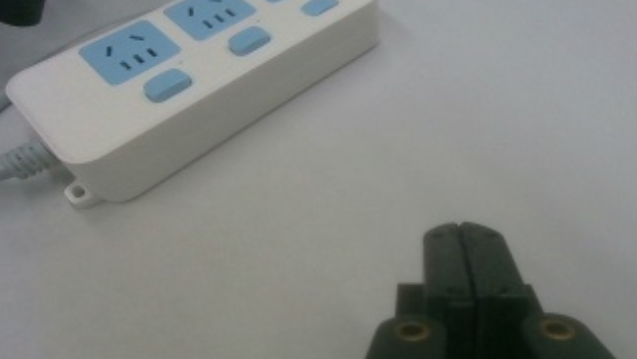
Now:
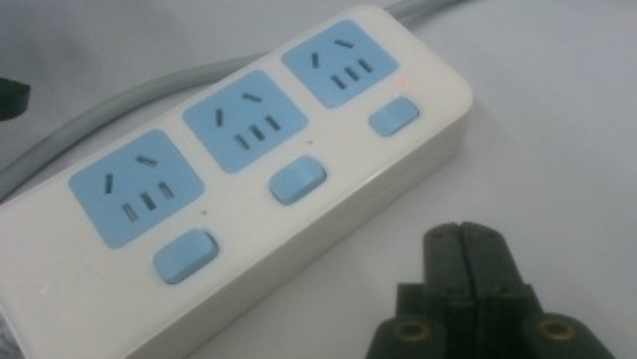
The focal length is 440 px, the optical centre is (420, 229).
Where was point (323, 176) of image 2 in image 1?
[268, 38]
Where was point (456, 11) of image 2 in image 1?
out of view
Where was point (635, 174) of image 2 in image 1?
[511, 51]
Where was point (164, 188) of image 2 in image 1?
[150, 51]
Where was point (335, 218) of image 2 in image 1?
[279, 70]
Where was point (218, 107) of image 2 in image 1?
[190, 6]
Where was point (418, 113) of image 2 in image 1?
[337, 2]
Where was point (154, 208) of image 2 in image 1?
[143, 62]
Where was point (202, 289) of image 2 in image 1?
[180, 103]
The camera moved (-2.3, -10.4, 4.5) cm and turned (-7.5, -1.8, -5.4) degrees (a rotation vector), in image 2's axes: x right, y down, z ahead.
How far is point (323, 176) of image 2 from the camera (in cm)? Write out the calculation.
Same point in image 1: (268, 38)
Lens distortion: small
Corrected for the turn = (268, 38) rotated by (7.5, 1.8, 5.4) degrees = (296, -47)
Shift in y = -47 − 176 = -223 px
Pixels from centre = -47 − 229 = -276 px
Depth = (focal length × move down − pixels from centre × move ahead) / shift = (440 × (-10.4) − (-276) × 4.5) / (-223) = (-4576 − (-1242)) / (-223) = -3334 / (-223) = 15.0 cm
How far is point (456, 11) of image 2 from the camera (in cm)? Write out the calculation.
Same point in image 1: out of view, so can't triangulate
Estimated depth ≈ 22.0 cm
